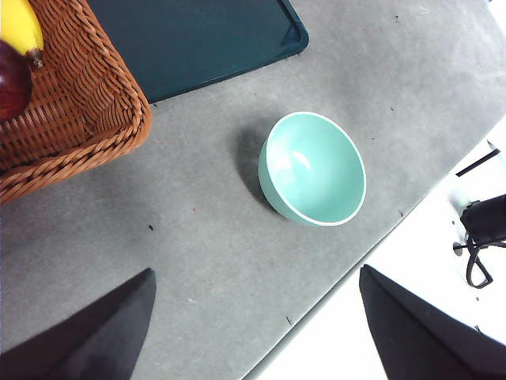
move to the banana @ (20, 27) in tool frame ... left: 17.8 centimetres; up: 9.1 centimetres; forward: 18.7 centimetres
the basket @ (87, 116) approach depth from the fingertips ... 20.2 centimetres
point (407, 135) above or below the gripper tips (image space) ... above
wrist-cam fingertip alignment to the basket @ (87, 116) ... left: 14.6 centimetres; up: 2.3 centimetres
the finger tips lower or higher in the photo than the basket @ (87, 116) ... lower
